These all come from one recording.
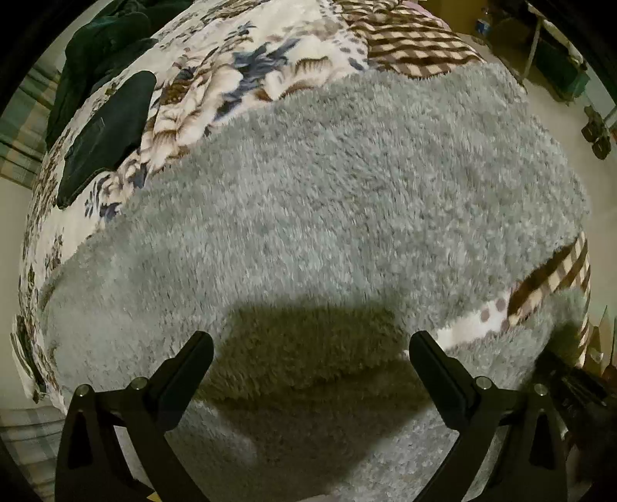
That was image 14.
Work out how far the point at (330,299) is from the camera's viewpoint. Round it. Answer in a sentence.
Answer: It's 15 cm away.
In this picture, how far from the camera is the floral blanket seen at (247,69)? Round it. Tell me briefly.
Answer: Somewhere near 19 cm.
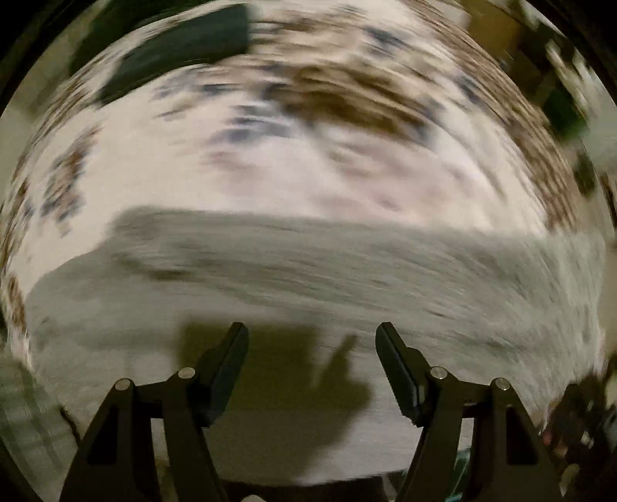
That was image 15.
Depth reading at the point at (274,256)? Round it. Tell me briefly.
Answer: Estimated at 16 cm.
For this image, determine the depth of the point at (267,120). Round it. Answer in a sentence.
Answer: Its depth is about 18 cm.
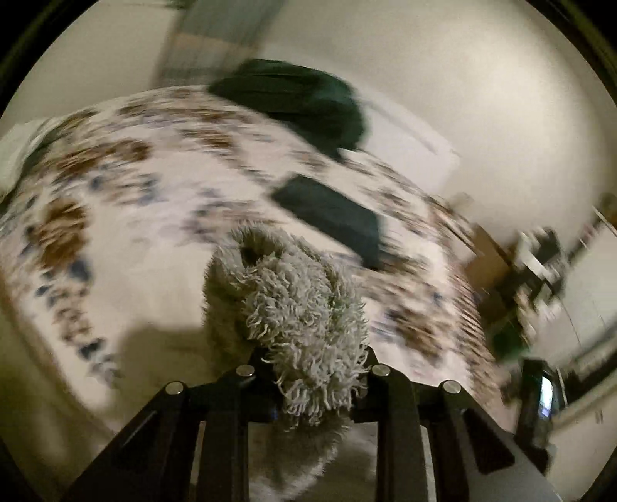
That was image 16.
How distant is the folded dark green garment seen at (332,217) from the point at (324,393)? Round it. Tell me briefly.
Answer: roughly 53 cm
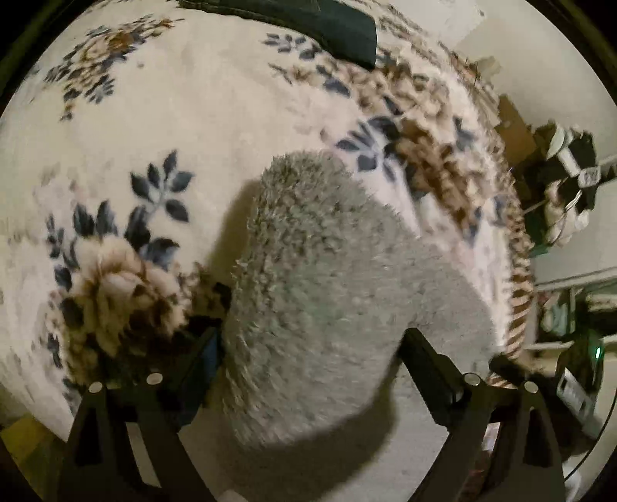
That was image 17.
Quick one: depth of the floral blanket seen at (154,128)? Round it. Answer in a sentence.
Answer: I'd estimate 12 cm.
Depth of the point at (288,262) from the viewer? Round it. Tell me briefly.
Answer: Approximately 10 cm.
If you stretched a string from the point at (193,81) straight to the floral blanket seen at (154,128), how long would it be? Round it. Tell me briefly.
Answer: Around 6 cm, point to point.
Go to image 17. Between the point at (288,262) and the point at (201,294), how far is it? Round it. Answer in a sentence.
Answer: That's roughly 8 cm.
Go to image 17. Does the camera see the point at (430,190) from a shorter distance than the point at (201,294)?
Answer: No.
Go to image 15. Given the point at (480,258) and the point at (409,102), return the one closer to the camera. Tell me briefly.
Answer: Going with the point at (480,258).
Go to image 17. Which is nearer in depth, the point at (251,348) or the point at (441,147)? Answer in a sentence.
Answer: The point at (251,348) is nearer.
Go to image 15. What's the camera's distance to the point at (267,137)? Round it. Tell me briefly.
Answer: 18 cm.
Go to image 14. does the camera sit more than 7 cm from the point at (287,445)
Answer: Yes.
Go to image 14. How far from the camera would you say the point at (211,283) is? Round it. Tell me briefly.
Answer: 16 cm.
